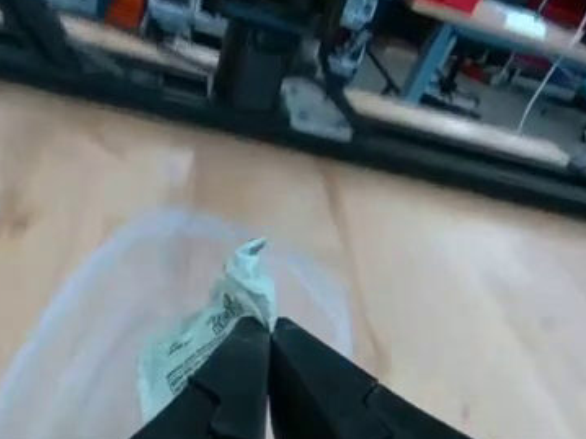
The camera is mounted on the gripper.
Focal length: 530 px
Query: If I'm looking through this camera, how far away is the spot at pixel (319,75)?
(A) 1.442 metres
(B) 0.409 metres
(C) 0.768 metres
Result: (B) 0.409 metres
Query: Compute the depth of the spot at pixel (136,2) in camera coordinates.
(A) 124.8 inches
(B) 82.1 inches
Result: (B) 82.1 inches
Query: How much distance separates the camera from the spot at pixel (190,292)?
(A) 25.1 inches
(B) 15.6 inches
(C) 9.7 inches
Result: (C) 9.7 inches
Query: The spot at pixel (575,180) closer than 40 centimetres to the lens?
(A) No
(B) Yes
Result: (A) No
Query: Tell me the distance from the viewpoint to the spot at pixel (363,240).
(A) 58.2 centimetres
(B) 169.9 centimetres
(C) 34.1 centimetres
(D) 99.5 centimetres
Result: (C) 34.1 centimetres
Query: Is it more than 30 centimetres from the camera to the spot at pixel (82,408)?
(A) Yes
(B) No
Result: (B) No
